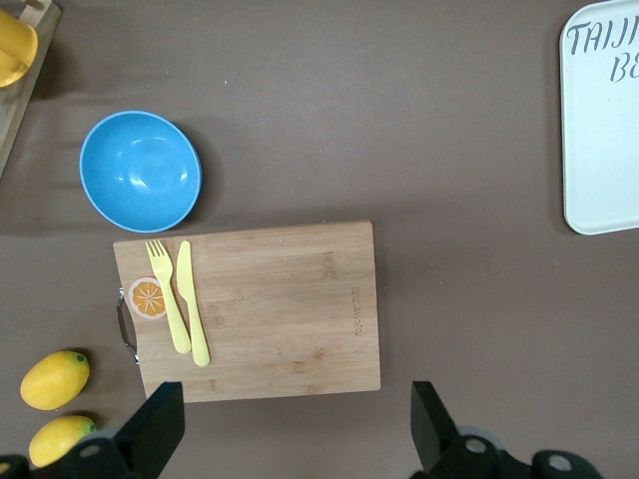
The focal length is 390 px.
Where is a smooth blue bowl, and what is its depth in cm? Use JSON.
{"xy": [141, 170], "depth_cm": 46.4}
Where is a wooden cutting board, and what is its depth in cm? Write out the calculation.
Location: (287, 294)
Opposite edges: (134, 321), (375, 305)
Apparent span = √((375 − 134)² + (321 − 305)²) = 242 px
Real span ≈ 31.9 cm
Depth = focal length × real span / apparent span = 390 × 31.9 / 242 = 51.4 cm
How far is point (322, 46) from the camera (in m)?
0.445
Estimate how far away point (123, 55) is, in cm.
44.8
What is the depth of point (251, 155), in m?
0.474
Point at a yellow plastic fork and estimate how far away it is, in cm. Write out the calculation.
Location: (161, 259)
Opposite edges: (154, 240), (186, 352)
Apparent span = √((186 − 154)² + (352 − 240)²) = 116 px
Real span ≈ 15.5 cm
Depth = focal length × real span / apparent span = 390 × 15.5 / 116 = 52.1 cm
